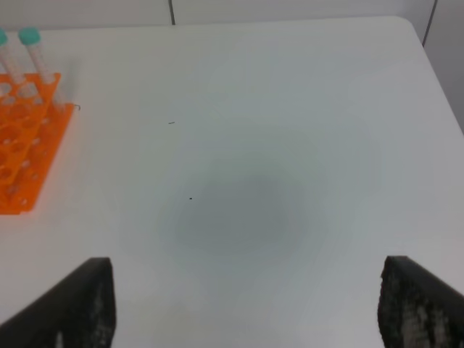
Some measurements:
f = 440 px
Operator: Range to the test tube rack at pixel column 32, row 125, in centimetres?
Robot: 48.3 cm
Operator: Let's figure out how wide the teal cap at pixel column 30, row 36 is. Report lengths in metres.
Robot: 0.021 m
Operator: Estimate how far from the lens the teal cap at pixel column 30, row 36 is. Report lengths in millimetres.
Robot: 480 mm
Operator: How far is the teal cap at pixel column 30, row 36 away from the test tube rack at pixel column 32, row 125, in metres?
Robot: 0.096 m
